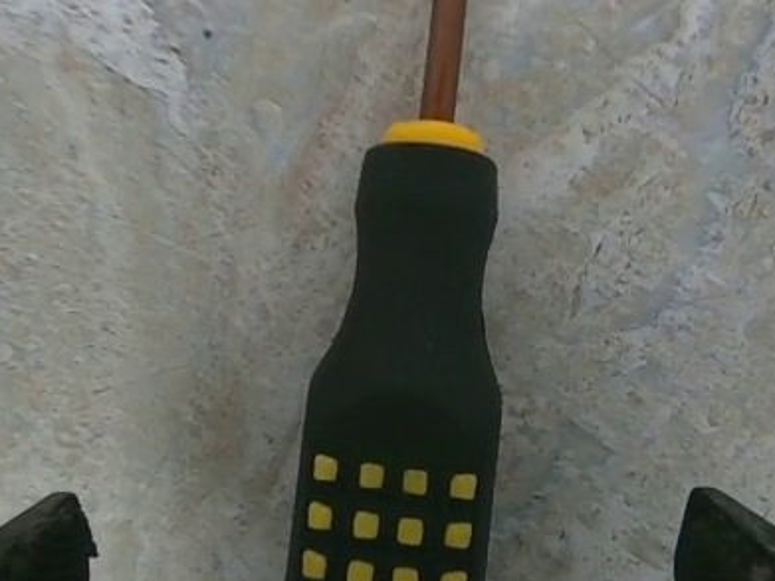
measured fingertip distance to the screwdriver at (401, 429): 0.016 m
